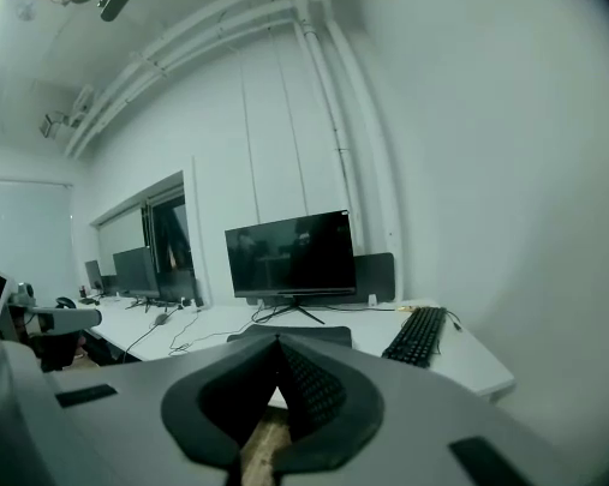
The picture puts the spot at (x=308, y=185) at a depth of 104.3 cm.
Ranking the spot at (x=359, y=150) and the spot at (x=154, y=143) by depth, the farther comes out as the spot at (x=154, y=143).
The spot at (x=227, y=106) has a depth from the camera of 111.5 cm.
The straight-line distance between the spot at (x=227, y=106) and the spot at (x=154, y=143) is 87.5 cm.
